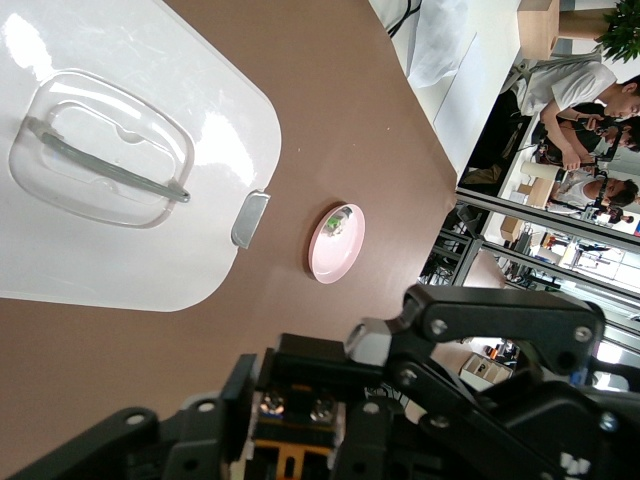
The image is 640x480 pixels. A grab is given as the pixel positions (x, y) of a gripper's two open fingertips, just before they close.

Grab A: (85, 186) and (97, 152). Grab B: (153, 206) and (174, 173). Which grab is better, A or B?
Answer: B

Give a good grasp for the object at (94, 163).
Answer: [[153, 203], [165, 174]]

